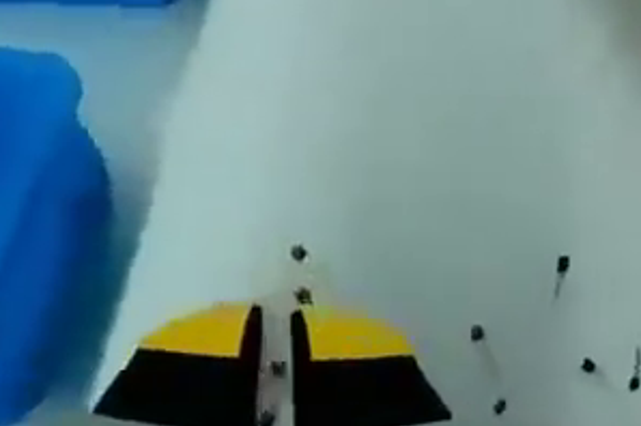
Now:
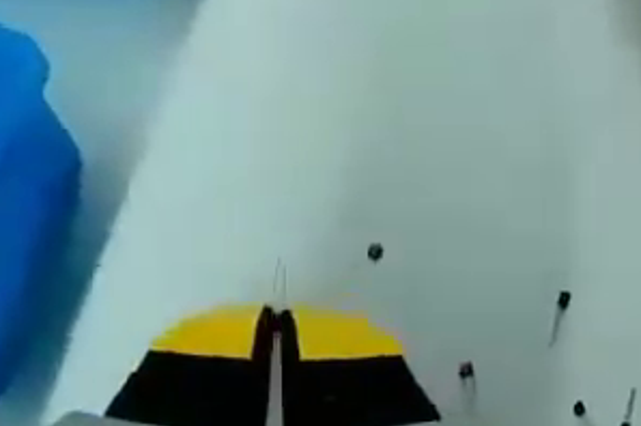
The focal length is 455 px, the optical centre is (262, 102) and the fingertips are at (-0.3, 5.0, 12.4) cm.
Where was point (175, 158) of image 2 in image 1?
[193, 165]
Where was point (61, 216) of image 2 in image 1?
[93, 227]
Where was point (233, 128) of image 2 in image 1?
[243, 133]
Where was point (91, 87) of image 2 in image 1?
[109, 106]
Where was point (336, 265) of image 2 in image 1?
[347, 252]
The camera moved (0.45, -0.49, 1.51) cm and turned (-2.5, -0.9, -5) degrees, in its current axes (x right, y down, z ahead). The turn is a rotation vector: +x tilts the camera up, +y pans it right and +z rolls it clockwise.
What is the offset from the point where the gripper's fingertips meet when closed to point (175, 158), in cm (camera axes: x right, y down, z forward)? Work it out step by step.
Match in image 1: (193, 165)
Lens distortion: small
Without the rotation = (193, 165) rotated by (2.5, 0.9, 5) degrees = (196, 139)
Parallax in x = 196 - 175 = 21 px
Pixels from centre = 196 - 262 = -66 px
Depth = (focal length × move right - pixels from centre × move ahead) / parallax = (455 × 0.45 - (-66) × 1.51) / 21 = (204.75 - (-99.66)) / 21 = 304.41 / 21 = 14.5 cm
Right of the camera = (x - centre x) × depth / focal length = (175 - 262) × 14.5 / 455 = -2.8 cm
Down from the camera = (y - centre y) × depth / focal length = (158 - 102) × 14.5 / 455 = 1.8 cm
From the fingertips = (right, down, depth) - fingertips = (-2.8, 1.8, 14.5) - (-0.3, 5.0, 12.4) = (-2.5, -3.2, 2.1) cm
Is that point where the fingertips would close? no
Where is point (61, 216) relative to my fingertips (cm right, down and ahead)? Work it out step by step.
Match in image 1: (93, 227)
Lens distortion: too large to triangulate
Estimated depth ≈ 13.0 cm
Right of the camera ≈ -6.3 cm
Down from the camera ≈ 3.6 cm
From the fingertips = (right, down, depth) - fingertips = (-6.3, 3.6, 13.0) - (-0.3, 5.0, 12.4) = (-6.0, -1.4, 0.6) cm
Is that point where the fingertips would close? no
